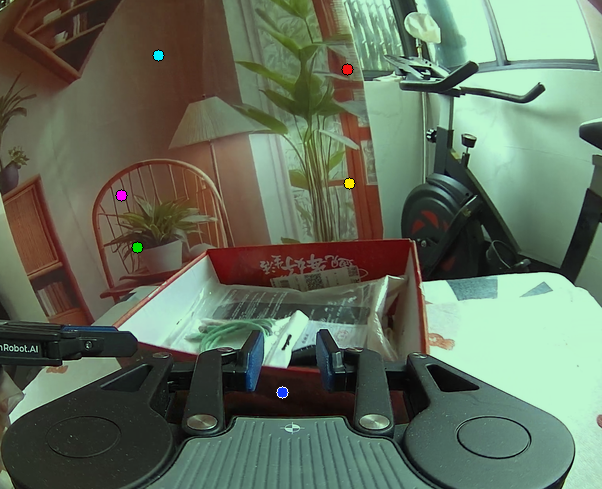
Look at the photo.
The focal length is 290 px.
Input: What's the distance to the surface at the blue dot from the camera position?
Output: approx. 195mm
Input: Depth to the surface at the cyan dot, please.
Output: approx. 662mm
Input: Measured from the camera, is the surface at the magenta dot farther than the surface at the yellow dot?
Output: no
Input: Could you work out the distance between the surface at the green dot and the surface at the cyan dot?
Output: approx. 603mm
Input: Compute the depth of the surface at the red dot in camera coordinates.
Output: approx. 838mm
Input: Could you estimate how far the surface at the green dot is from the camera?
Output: approx. 818mm
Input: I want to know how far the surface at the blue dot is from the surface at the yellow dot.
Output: approx. 838mm
